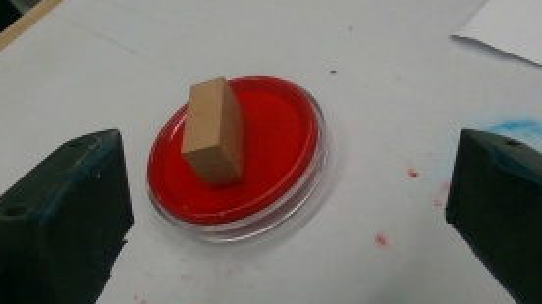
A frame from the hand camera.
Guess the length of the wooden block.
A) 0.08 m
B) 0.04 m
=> B
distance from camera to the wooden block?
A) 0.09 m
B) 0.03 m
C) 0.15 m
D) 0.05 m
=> C
